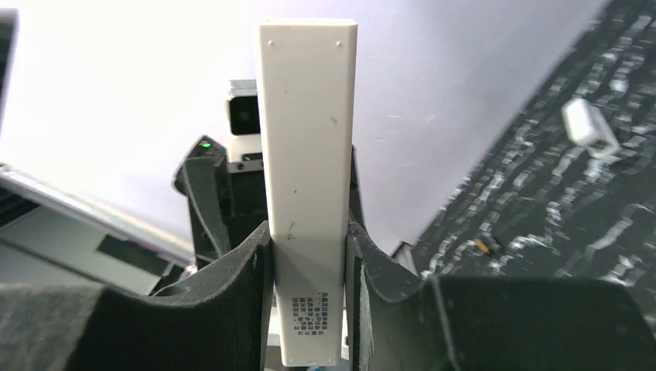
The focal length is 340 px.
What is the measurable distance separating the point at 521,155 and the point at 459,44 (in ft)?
0.81

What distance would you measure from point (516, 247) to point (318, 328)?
468 mm

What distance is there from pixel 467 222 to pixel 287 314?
0.59 m

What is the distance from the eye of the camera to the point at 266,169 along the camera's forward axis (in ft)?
0.37

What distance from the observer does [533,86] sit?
0.68m

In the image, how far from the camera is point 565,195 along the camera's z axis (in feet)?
1.58

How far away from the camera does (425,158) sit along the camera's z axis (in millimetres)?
745

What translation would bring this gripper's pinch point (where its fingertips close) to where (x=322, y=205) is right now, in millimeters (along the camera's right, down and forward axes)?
(6, -12, -30)

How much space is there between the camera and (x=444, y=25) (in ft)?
2.10

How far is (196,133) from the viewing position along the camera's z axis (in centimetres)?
73.5

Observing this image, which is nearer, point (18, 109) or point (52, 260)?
point (18, 109)

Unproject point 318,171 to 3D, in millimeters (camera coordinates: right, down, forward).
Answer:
(-3, -6, 113)

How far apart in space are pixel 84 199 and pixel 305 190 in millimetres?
892

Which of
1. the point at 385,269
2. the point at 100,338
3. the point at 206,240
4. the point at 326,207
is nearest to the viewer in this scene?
the point at 100,338

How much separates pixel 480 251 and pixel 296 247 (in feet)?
1.76

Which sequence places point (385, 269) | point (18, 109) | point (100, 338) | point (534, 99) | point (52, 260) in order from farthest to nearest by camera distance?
point (52, 260) → point (18, 109) → point (534, 99) → point (385, 269) → point (100, 338)

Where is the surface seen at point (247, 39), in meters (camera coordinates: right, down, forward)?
(-0.159, -0.293, 0.656)

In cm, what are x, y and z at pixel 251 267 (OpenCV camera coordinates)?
(-2.3, 2.3, 9.8)

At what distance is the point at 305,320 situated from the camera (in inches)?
5.83

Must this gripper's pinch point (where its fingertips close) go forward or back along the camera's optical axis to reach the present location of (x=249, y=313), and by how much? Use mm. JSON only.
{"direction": "back", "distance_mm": 56}

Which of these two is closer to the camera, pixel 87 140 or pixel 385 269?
pixel 385 269

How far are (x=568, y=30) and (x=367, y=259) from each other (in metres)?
0.77

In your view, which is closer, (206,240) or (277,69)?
(277,69)

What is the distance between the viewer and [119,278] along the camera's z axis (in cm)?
321.5

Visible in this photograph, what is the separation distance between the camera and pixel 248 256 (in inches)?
3.96

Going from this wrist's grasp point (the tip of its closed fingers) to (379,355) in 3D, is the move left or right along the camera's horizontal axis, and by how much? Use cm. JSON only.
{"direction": "right", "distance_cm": 1.8}

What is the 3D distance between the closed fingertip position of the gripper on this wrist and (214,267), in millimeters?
62
